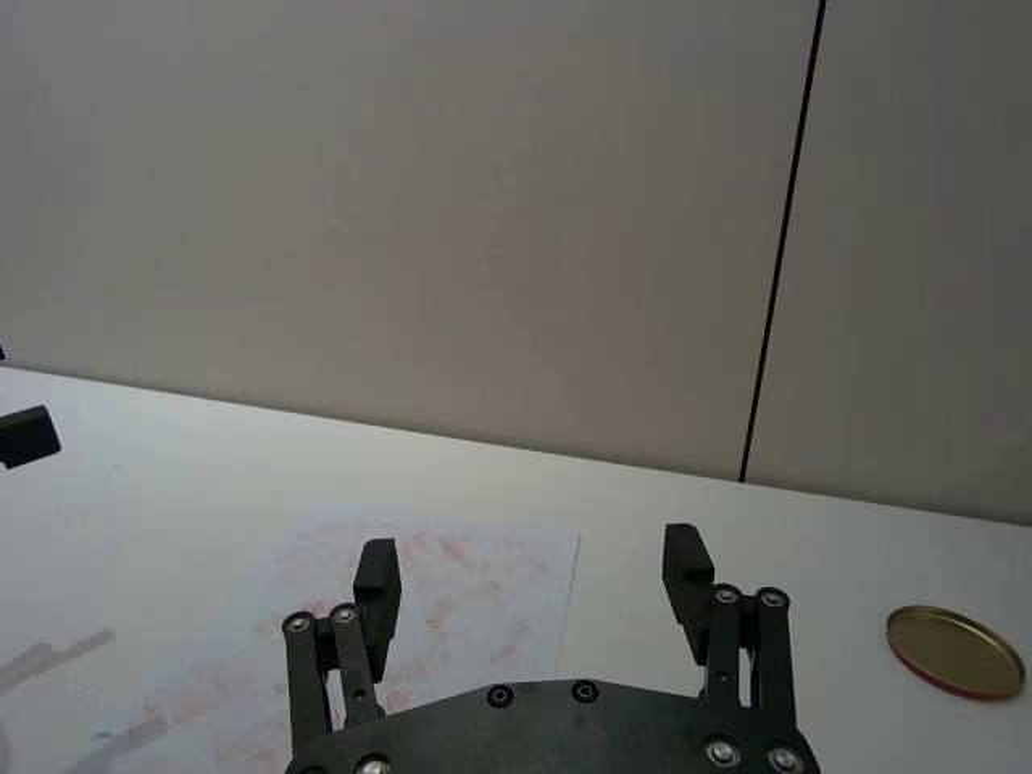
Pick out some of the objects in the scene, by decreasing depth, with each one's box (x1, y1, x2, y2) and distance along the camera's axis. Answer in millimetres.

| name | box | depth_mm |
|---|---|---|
| white paper sheet | [114, 508, 579, 774] | 391 |
| gold jar lid | [887, 606, 1026, 700] | 357 |

